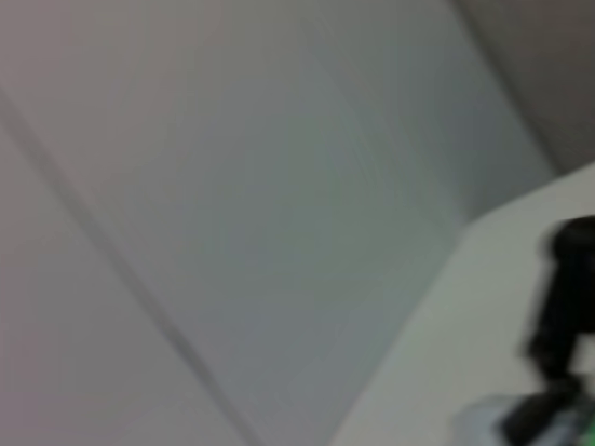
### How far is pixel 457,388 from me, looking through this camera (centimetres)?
about 58.3cm

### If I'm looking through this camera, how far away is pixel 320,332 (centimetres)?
about 66.9cm

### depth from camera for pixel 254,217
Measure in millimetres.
about 656mm

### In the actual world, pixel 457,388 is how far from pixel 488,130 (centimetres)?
about 50.6cm

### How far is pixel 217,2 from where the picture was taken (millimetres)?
about 701mm

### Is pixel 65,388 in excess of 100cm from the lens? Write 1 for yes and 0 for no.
0

